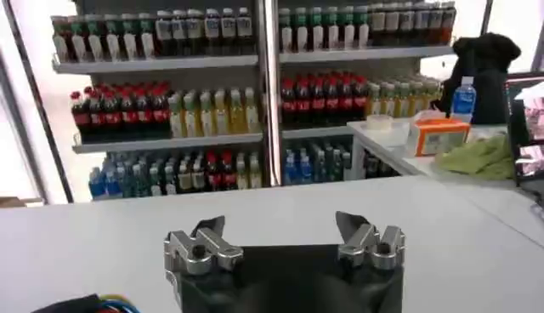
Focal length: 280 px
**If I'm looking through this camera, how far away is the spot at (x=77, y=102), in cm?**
129.4 cm

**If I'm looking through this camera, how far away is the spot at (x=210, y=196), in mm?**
637 mm

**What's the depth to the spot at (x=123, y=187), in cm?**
138.8 cm

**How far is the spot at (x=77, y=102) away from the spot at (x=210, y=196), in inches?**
42.2 in

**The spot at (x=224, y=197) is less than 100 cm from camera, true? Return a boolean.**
True

